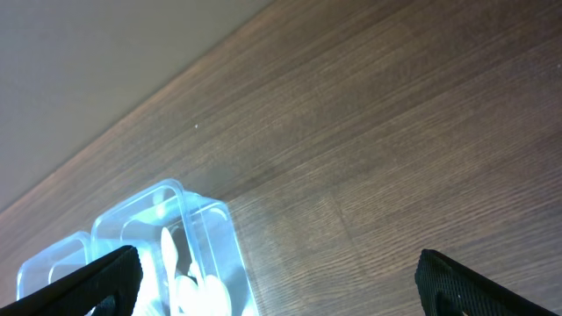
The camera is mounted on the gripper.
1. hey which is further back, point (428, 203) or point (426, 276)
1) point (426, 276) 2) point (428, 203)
2)
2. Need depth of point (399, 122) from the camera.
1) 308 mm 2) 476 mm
1)
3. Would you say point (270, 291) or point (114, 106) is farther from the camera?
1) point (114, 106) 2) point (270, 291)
1)
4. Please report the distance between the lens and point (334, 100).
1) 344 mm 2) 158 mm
1)
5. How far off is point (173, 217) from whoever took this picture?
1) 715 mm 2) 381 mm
2)
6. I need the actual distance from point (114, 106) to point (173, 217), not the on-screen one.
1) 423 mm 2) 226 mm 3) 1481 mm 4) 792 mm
2)
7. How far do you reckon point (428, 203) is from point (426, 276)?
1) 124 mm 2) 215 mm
2)
